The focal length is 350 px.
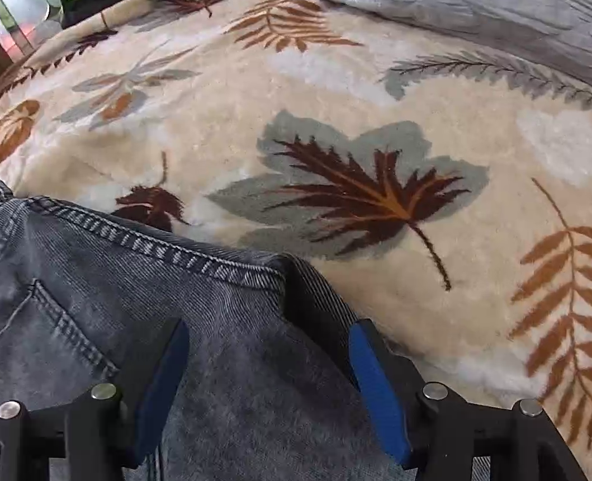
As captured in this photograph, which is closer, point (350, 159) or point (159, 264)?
point (159, 264)

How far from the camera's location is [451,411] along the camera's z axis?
0.069 meters

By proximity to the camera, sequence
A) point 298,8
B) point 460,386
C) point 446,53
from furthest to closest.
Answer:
point 298,8 > point 446,53 > point 460,386

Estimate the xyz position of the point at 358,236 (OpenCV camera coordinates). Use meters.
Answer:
(0.034, -0.002, 0.187)

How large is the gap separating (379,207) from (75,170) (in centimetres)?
22.7

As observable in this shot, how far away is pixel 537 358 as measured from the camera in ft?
0.467

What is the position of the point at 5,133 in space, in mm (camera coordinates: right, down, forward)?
(-343, -128, 285)

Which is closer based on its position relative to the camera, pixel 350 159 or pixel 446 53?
pixel 350 159

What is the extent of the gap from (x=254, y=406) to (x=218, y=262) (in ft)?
0.217

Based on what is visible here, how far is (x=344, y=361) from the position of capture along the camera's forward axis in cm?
13.4

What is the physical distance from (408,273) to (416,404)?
0.106 m

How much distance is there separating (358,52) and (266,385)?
0.272 meters

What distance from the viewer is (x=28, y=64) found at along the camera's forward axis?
1.166ft

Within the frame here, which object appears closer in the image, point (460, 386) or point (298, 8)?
point (460, 386)

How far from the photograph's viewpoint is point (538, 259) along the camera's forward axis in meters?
0.168

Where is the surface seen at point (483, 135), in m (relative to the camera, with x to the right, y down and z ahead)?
(0.137, -0.074, 0.213)

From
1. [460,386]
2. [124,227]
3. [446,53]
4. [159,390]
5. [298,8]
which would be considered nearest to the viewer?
[159,390]

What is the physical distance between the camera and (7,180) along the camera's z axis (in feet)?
0.797

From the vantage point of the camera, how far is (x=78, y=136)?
0.793ft

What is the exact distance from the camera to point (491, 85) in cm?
23.7

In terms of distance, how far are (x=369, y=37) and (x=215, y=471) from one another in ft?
1.149

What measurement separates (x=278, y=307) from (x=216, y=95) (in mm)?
194

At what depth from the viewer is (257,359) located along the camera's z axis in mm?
136
